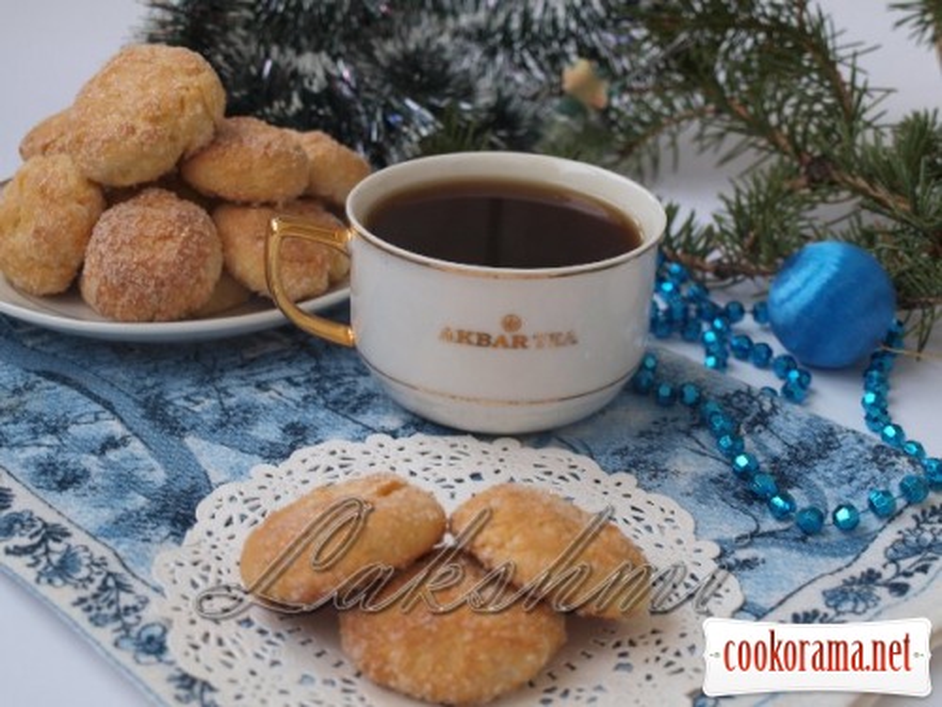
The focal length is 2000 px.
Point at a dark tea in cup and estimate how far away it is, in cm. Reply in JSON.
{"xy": [503, 225], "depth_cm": 61.1}
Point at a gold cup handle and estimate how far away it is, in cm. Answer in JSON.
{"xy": [277, 283], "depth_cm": 61.5}
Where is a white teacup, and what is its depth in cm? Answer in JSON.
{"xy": [483, 308], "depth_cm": 57.2}
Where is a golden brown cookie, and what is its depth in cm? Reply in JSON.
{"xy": [372, 545], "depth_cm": 50.5}
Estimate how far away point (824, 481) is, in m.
0.583
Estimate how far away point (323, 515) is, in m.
0.511
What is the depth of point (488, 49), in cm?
78.7
